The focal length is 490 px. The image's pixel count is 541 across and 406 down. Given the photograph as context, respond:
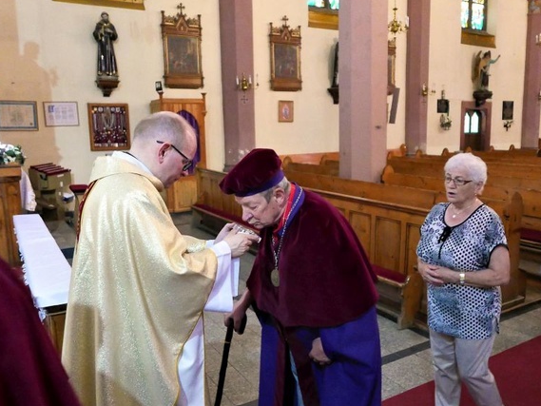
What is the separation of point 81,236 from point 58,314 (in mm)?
1086

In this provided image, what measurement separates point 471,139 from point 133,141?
16.7m

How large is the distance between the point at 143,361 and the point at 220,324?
305 centimetres

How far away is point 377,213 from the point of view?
546cm

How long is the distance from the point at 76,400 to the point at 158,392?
3.38ft

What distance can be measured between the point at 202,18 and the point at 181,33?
0.67m

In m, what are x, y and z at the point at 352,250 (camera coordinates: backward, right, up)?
(-2.21, 0.37, -0.22)

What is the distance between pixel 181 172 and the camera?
2372mm

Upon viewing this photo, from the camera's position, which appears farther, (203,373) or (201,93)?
(201,93)

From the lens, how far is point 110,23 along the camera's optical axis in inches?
420

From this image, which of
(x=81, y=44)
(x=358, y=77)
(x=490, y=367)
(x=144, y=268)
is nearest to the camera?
(x=144, y=268)

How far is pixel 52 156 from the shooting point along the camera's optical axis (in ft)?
34.6

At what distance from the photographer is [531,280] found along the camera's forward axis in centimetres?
582

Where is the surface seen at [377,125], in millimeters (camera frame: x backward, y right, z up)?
(-6630, 1475, 1070)

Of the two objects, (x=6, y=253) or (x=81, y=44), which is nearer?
(x=6, y=253)

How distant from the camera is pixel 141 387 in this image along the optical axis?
7.00 ft

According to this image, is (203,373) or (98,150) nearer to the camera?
(203,373)

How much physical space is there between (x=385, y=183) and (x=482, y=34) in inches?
505

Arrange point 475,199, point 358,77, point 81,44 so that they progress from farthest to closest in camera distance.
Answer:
point 81,44 > point 358,77 > point 475,199

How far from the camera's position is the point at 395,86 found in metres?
14.3

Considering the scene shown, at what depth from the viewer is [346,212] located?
234 inches

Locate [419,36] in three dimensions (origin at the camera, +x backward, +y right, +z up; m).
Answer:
(-14.09, 4.38, 4.88)

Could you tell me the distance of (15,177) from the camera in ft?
23.7
